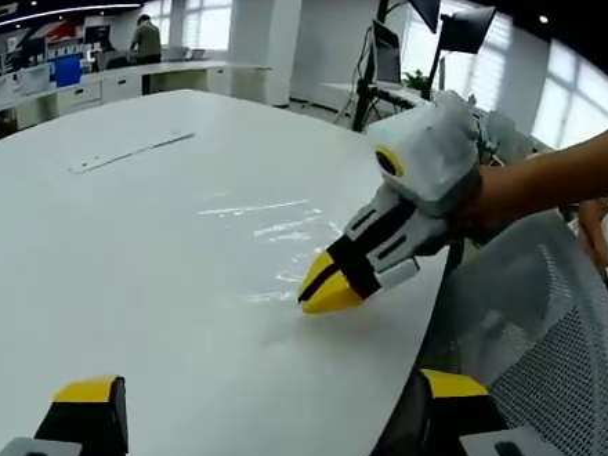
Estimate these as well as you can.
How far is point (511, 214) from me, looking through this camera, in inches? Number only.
8.1
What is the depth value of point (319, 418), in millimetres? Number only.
183
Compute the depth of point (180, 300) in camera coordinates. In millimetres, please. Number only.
246
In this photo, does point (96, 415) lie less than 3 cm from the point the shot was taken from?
no
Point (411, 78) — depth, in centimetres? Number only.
270.8
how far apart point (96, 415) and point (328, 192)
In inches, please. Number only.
17.8
